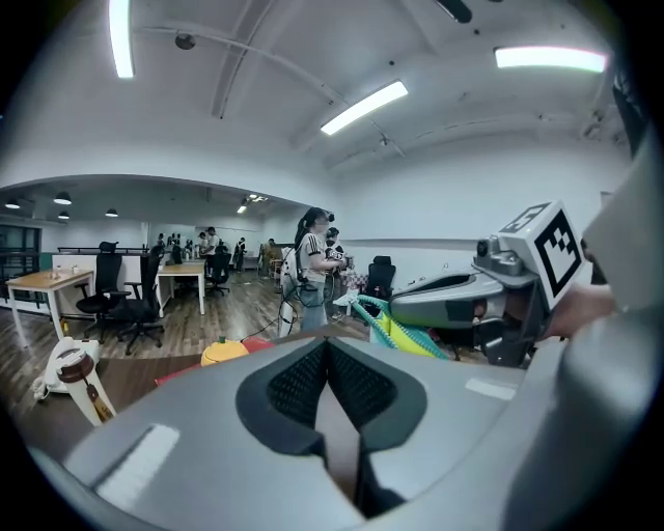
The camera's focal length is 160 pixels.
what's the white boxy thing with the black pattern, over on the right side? A cube with fiducial markers
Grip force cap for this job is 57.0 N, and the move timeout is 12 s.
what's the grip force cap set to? 57.0 N
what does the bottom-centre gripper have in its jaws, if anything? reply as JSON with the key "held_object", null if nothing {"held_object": null}
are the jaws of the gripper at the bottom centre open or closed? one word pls Closed
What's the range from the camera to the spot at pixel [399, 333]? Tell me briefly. Somewhere near 14 cm.
